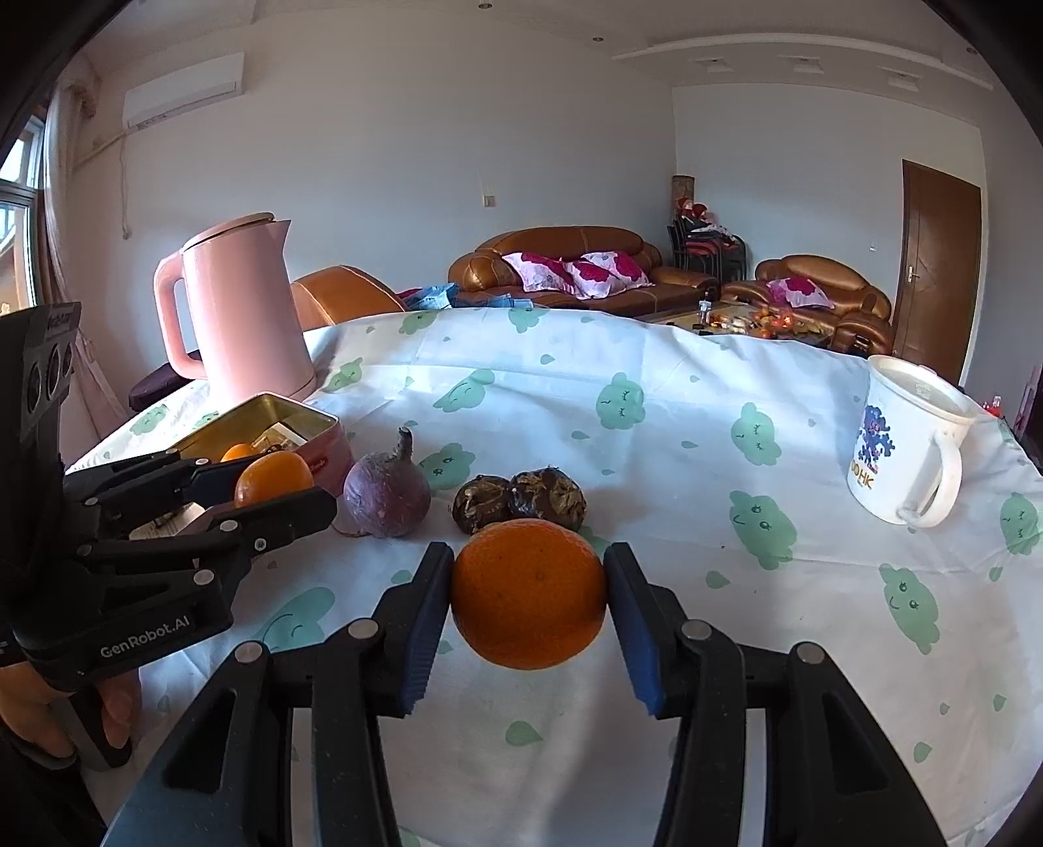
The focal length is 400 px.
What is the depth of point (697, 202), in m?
3.529
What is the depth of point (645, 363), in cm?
34.8
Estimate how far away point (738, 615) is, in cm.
16.1
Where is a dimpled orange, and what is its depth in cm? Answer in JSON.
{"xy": [527, 595], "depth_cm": 10.1}
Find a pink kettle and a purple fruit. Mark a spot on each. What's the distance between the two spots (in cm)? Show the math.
Pink kettle: at (233, 269), depth ≈ 29.9 cm
Purple fruit: at (385, 489), depth ≈ 20.3 cm
Offset in the image plane ≈ 30.6 cm
Depth offset = 29.9 - 20.3 = 9.6 cm
Straight-line distance = sqrt(offset in the image plane^2 + depth offset^2) = sqrt(30.6^2 + 9.6^2) = 32.1 cm
